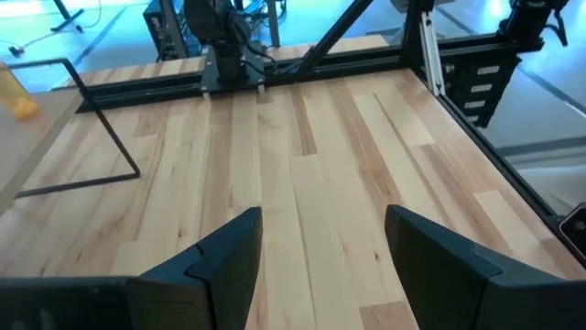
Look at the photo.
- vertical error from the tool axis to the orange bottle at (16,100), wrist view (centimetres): up 1.9
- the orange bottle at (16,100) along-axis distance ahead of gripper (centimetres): 19.6
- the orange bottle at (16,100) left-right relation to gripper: left
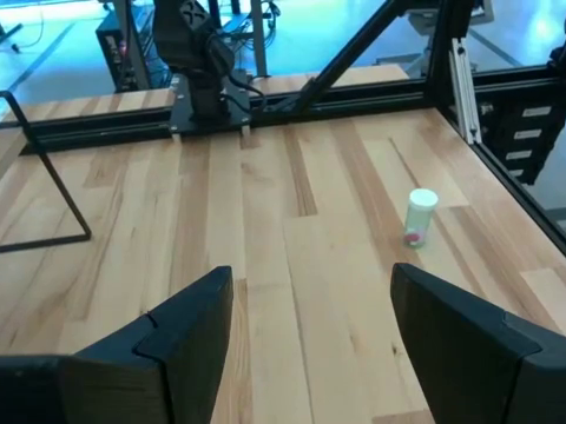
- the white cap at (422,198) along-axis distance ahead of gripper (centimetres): 25.7
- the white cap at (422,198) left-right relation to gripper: right
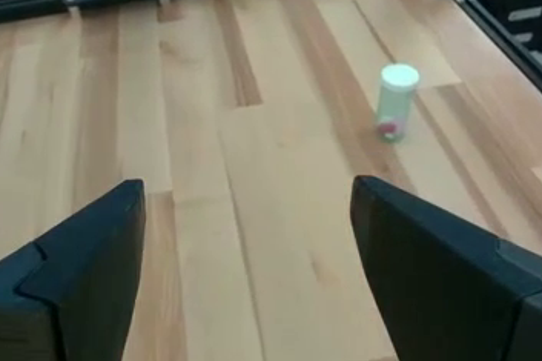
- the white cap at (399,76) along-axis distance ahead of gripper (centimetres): 25.8
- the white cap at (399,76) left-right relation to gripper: right
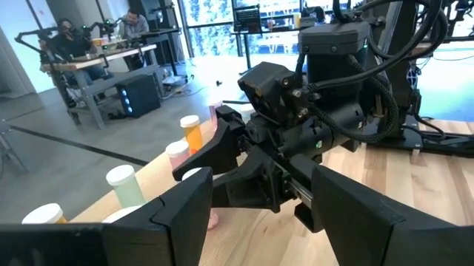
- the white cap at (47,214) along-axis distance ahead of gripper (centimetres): 6.9
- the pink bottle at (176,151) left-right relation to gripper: left
